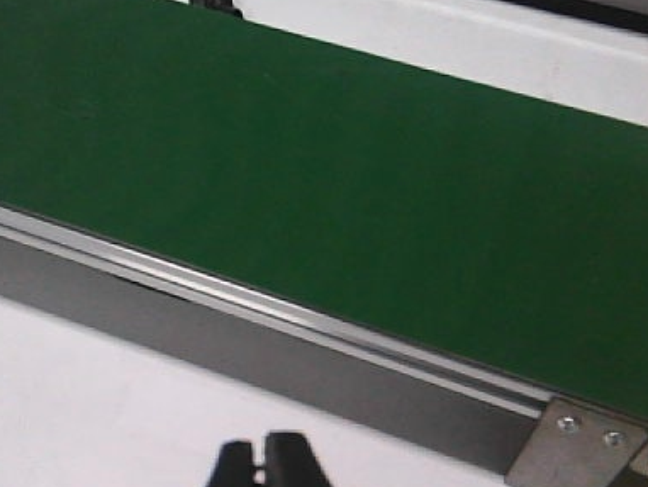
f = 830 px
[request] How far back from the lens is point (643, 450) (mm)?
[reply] 294mm
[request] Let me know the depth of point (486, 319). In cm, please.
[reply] 30.9cm
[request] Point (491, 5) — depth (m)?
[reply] 0.549m
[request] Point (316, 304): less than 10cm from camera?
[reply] No
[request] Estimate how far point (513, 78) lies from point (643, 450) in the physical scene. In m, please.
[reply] 0.270m
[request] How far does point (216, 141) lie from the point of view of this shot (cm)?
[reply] 35.4cm
